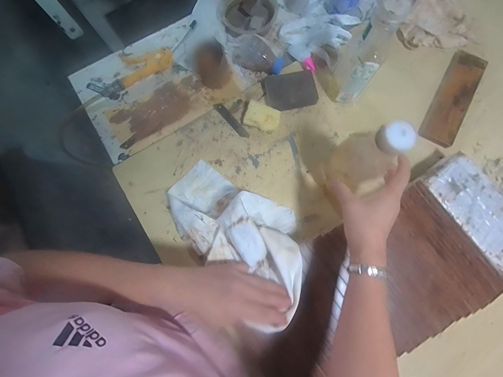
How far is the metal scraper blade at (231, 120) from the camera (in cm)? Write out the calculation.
Opposite edges: (216, 104), (247, 137)
Physical size ≈ 9.5 cm
Size in the image = sqrt((247 - 216)^2 + (137 - 104)^2) = 45 px
Focal length ≈ 240 px
Depth = focal length * physical size / size in the image = 240 * 9.5 / 45 = 50.7 cm
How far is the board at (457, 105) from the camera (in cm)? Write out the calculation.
Opposite edges: (473, 54), (433, 142)
Physical size ≈ 19.9 cm
Size in the image = sqrt((473 - 433)^2 + (142 - 54)^2) = 97 px
Depth = focal length * physical size / size in the image = 240 * 19.9 / 97 = 49.2 cm
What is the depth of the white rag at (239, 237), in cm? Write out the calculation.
Opposite edges: (190, 169), (296, 310)
Physical size ≈ 30.7 cm
Size in the image = sqrt((296 - 190)^2 + (310 - 169)^2) = 176 px
Depth = focal length * physical size / size in the image = 240 * 30.7 / 176 = 41.9 cm
